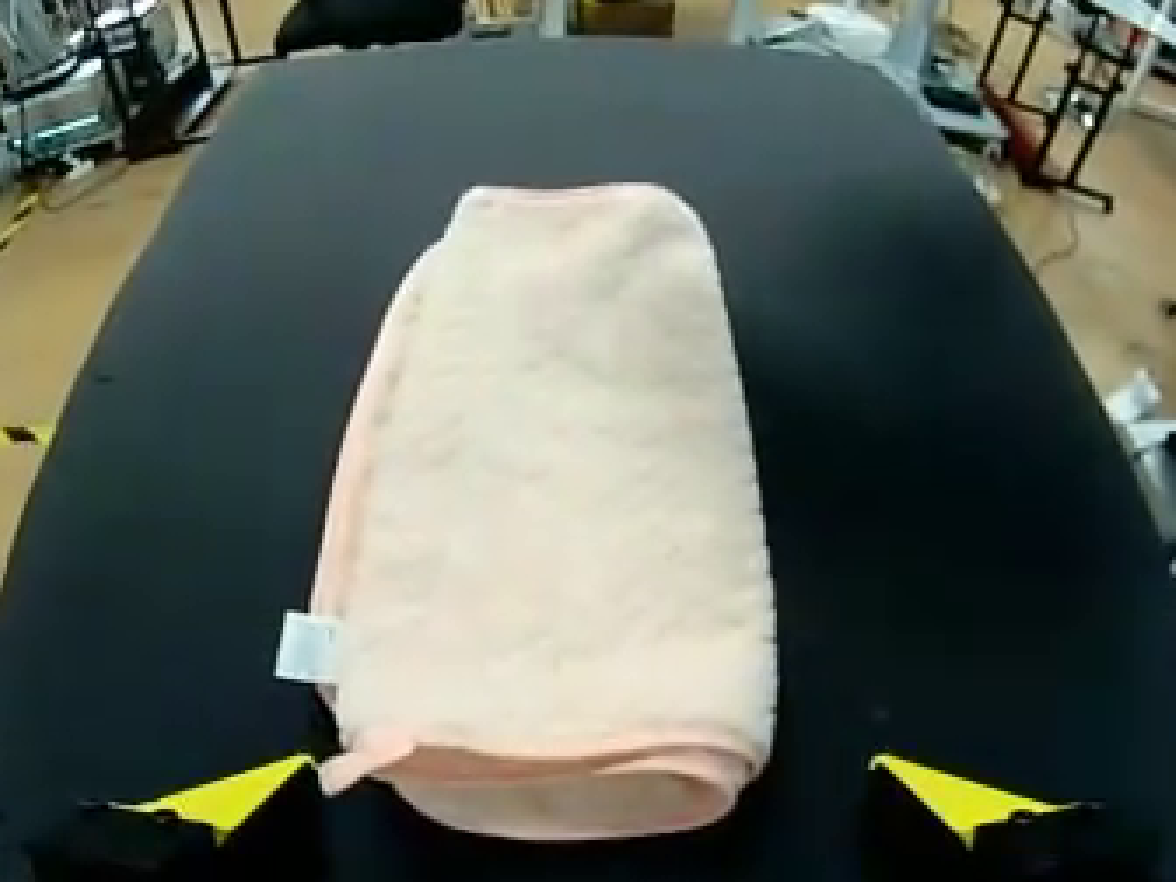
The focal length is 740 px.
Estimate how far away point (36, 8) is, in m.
1.426
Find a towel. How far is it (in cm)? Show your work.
Location: (554, 502)
Opposite edges: (327, 512), (761, 512)
Apparent span = 761 - 327 = 434 px
Physical span ≈ 19.6 cm
Depth = focal length · physical span / apparent span = 740 · 19.6 / 434 = 33.4 cm
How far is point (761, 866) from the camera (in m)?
0.264
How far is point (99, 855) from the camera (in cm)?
6.4
